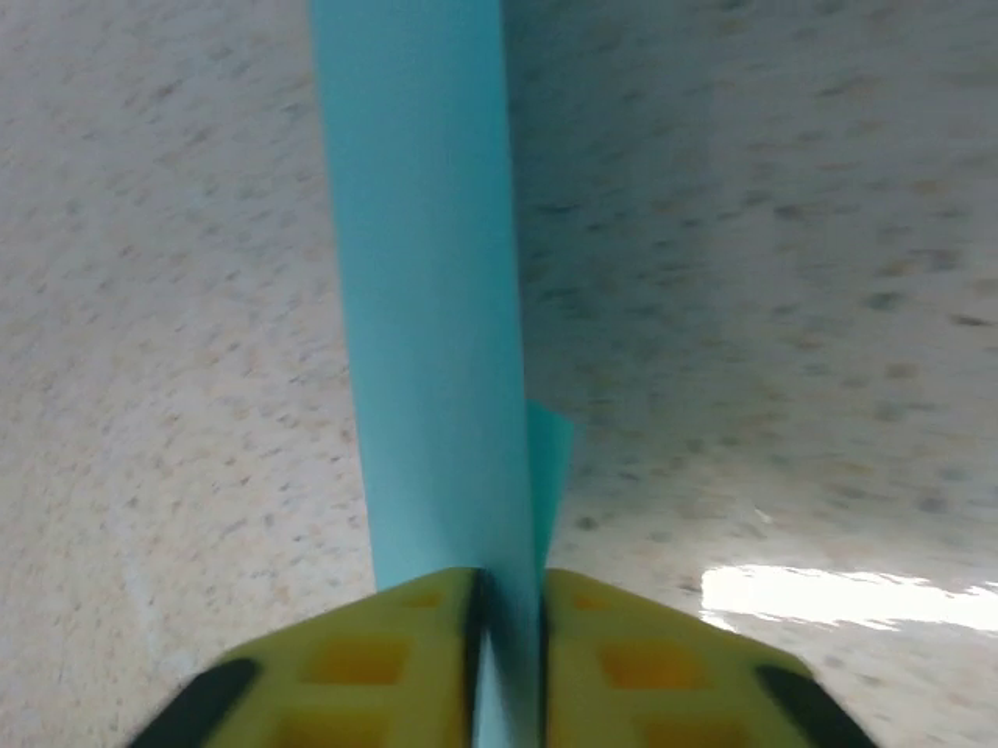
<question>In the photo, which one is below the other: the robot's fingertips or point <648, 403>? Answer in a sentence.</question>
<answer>In the photo, the robot's fingertips are below point <648, 403>.</answer>
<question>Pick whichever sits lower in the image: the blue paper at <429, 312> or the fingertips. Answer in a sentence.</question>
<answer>The fingertips are lower in the image.</answer>
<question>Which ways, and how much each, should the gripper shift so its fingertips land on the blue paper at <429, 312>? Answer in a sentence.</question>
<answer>Go 16 millimetres left, 28 millimetres up and 48 millimetres forward.</answer>
